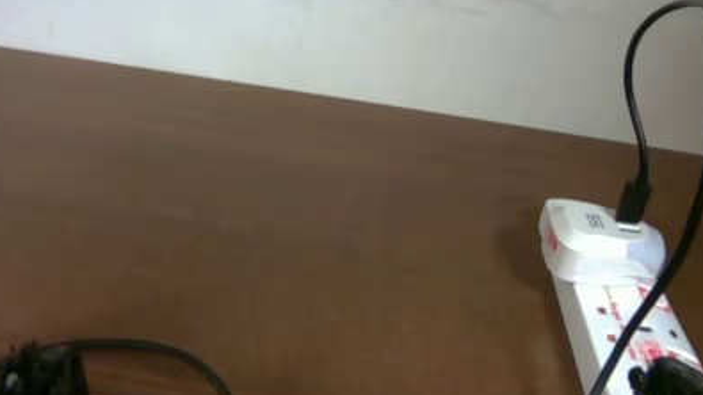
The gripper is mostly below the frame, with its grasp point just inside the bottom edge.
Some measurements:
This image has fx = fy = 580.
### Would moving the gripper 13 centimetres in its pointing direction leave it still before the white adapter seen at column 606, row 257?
Yes.

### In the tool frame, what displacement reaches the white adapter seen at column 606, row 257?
14.2 centimetres to the right, then 12.2 centimetres down, then 22.4 centimetres forward.

